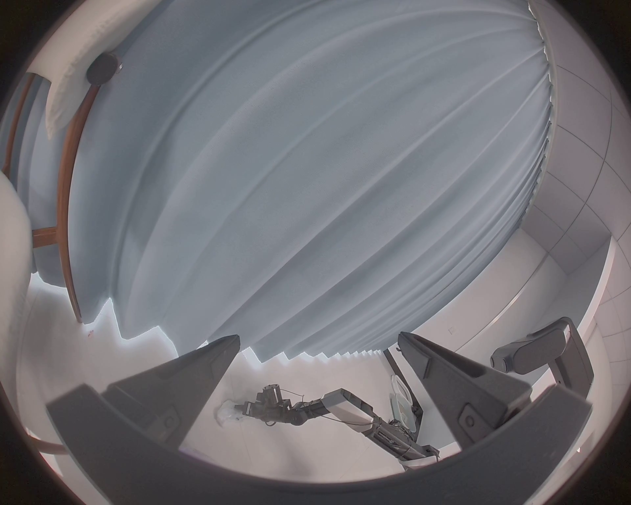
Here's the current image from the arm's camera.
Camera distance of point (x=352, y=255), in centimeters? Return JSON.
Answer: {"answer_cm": 41.0}
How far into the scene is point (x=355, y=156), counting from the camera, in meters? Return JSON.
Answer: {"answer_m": 0.259}
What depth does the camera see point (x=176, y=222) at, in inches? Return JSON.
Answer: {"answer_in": 8.6}
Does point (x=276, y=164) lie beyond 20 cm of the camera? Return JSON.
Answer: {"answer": true}
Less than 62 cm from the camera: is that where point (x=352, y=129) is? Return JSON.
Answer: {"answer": true}
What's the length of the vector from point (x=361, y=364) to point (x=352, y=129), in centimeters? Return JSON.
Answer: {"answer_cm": 180.9}
